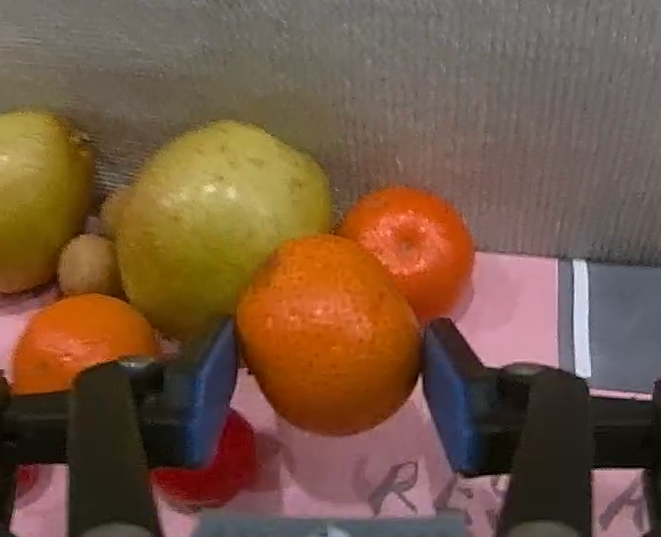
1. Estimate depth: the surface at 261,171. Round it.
About 20 centimeters.
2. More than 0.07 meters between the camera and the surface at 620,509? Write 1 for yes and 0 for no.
1
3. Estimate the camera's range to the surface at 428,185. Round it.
About 21 centimeters.
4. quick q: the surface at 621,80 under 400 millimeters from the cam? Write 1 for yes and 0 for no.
1
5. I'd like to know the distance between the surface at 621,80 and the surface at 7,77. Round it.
My estimate is 19 centimeters.
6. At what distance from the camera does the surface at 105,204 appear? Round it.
Depth: 25 centimeters.
